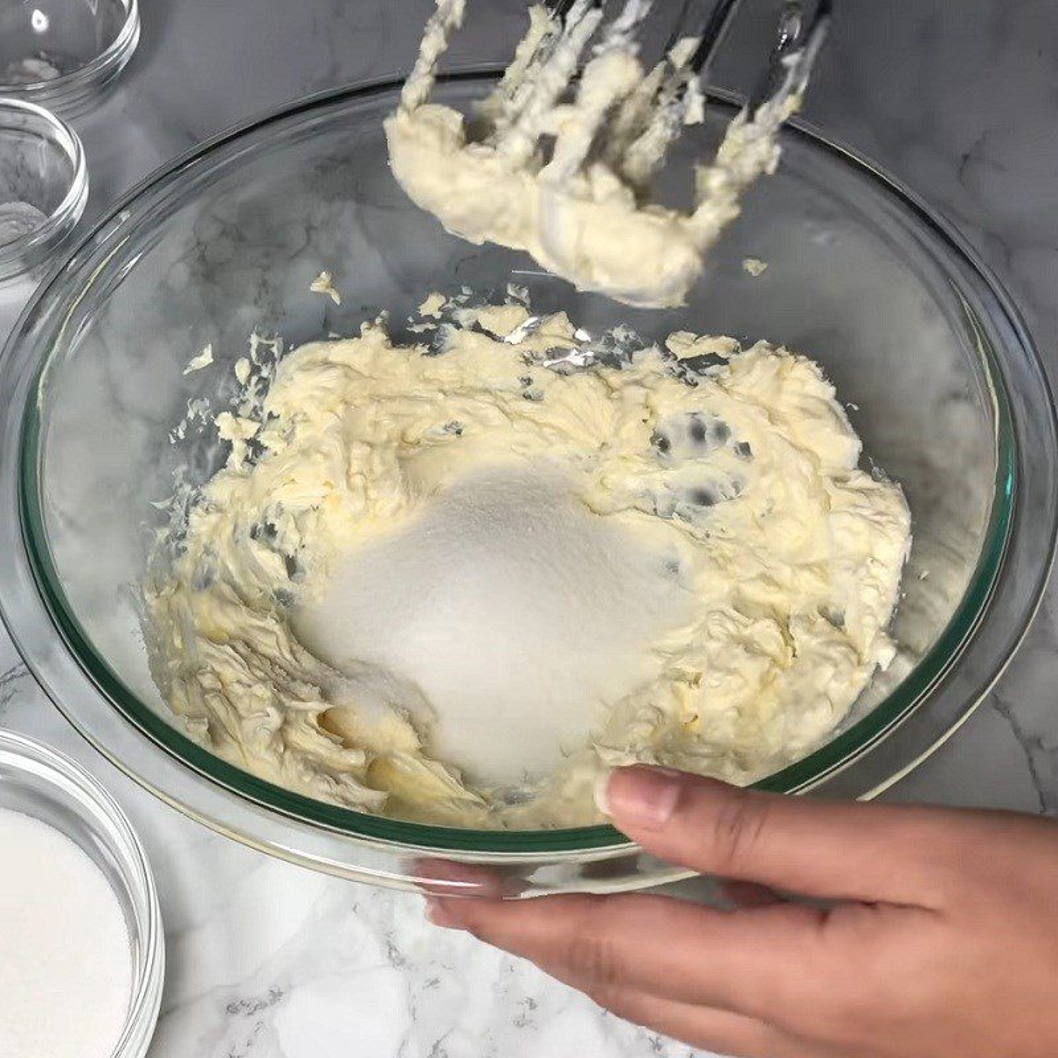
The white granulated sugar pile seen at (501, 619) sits 0.448 m from the camera.
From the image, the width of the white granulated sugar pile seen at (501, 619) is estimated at 0.095 m.
